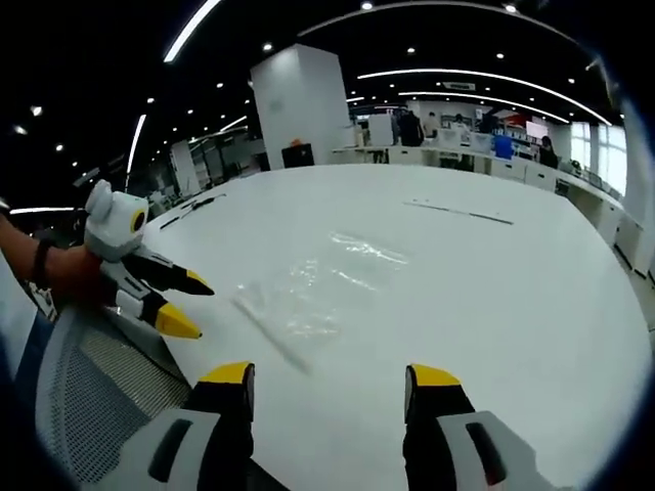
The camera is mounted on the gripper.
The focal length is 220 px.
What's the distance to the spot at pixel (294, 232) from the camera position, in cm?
46.9 centimetres
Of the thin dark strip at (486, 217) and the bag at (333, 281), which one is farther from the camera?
the thin dark strip
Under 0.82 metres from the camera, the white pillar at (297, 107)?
no
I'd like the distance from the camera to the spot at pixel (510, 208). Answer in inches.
17.7 inches
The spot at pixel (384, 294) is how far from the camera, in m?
0.268 metres
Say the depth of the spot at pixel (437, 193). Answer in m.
0.585 metres
